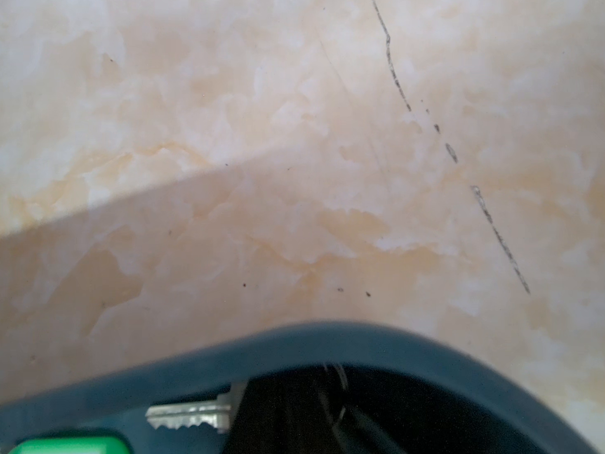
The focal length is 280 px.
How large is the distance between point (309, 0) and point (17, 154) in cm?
16.5

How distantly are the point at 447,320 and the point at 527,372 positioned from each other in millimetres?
31

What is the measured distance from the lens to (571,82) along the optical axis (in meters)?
0.131

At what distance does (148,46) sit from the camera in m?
0.135

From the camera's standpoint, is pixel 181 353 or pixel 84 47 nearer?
pixel 181 353

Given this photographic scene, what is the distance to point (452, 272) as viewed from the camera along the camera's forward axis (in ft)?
0.381

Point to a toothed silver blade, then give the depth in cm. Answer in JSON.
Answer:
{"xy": [190, 417], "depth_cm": 10.1}

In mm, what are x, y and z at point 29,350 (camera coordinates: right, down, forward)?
(-116, 49, 109)

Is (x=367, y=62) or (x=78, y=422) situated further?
(x=367, y=62)

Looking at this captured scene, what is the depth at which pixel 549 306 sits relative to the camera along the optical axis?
0.375ft

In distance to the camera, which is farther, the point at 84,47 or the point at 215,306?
the point at 84,47

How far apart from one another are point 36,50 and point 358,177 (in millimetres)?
183

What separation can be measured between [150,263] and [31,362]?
62 millimetres

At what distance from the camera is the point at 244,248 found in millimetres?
117

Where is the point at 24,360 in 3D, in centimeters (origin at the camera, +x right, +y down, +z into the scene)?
(-11.8, 5.3, 10.8)

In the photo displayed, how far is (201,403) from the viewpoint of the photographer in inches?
4.00

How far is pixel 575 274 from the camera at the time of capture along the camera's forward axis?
0.382 ft

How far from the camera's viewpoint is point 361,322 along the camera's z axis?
11.2 cm
